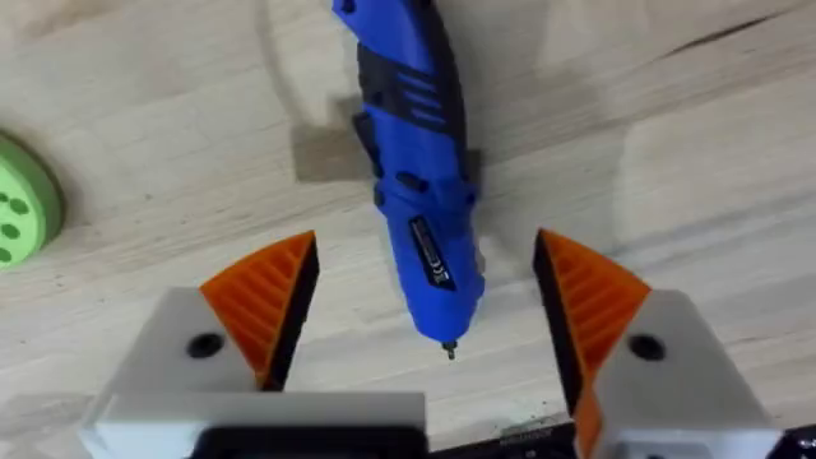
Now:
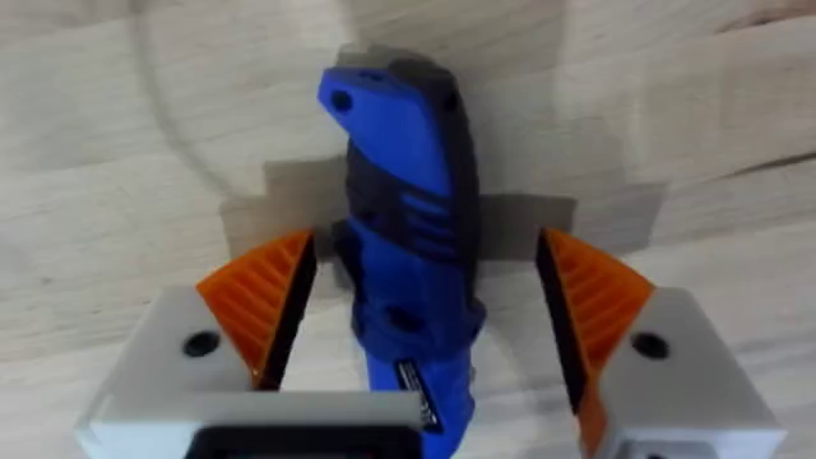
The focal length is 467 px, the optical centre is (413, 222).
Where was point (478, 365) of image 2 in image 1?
[487, 253]
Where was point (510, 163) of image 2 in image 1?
[485, 63]
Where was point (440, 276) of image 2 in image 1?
[435, 142]
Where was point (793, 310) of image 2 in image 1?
[754, 179]
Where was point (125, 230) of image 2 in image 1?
[203, 147]
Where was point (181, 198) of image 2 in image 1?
[242, 116]
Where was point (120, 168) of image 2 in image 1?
[199, 96]
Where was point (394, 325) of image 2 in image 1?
[405, 188]
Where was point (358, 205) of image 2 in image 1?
[369, 91]
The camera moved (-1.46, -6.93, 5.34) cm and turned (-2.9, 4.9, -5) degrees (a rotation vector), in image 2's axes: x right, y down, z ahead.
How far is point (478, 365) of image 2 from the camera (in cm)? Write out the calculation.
In image 1: (487, 253)
Lens distortion: small
With the camera's turn undone = (487, 253) rotated by (2.9, -4.9, 5) degrees = (445, 234)
Disparity in y = 234 - 365 = -131 px
Pixels from centre = 234 - 222 = 12 px
Depth = (focal length * move down - pixels from centre * move ahead) / disparity = (467 * (-6.93) - 12 * 5.34) / (-131) = (-3236.31 - 64.08) / (-131) = -3300.39 / (-131) = 25.2 cm
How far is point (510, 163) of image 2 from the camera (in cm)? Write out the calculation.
In image 1: (485, 63)
Lens distortion: small
With the camera's turn undone = (485, 63) rotated by (2.9, -4.9, 5) degrees = (460, 43)
Disparity in y = 43 - 163 = -120 px
Pixels from centre = 43 - 222 = -179 px
Depth = (focal length * move down - pixels from centre * move ahead) / disparity = (467 * (-6.93) - (-179) * 5.34) / (-120) = (-3236.31 - (-955.86)) / (-120) = -2280.45 / (-120) = 19.0 cm
